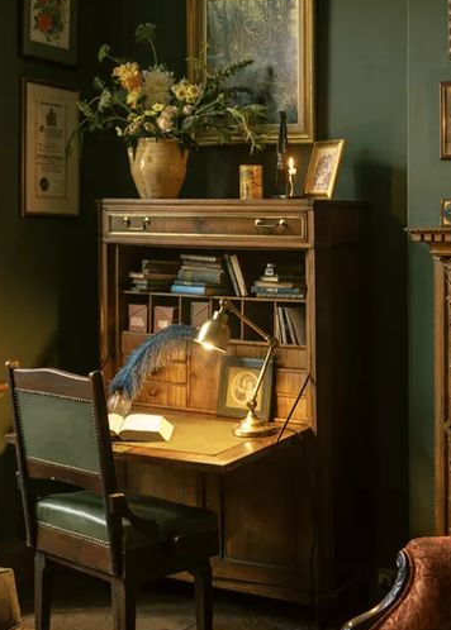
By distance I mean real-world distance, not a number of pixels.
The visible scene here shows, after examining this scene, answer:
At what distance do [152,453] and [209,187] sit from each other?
4.64 feet

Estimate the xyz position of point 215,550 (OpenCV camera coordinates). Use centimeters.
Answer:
(-3, 77, 381)

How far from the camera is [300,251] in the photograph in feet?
14.6

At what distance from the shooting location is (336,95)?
451 cm

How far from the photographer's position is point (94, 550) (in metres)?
3.57

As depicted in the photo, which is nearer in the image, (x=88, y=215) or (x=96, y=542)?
(x=96, y=542)

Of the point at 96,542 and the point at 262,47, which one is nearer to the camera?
the point at 96,542

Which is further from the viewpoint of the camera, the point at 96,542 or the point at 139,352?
the point at 139,352

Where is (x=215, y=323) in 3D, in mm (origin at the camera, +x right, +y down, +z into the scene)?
(-32, 28, 3988)

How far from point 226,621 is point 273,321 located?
44.8 inches

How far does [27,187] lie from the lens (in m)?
4.56

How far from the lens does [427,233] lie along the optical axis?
3.91 metres

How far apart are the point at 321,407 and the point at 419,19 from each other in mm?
1370

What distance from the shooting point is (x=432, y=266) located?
13.6ft

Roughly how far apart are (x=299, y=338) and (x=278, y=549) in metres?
0.77

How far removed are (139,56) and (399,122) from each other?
3.92ft

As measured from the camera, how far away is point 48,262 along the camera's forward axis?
471 cm

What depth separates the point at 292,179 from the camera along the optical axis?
4446 millimetres

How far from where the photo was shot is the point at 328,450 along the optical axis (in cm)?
414

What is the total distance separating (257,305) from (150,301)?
0.42 m

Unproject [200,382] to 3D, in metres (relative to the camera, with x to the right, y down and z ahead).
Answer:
(-0.09, 0.26, 4.53)
